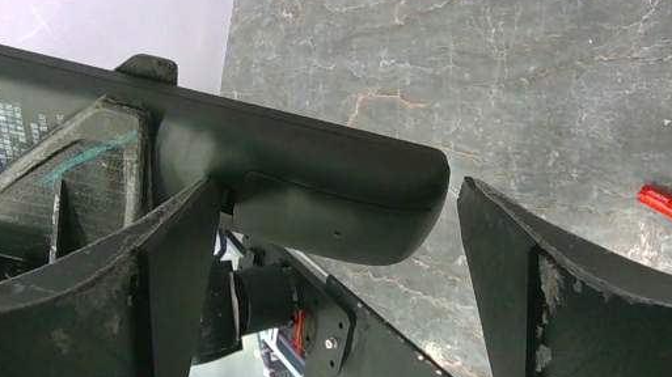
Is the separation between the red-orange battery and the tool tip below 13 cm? no
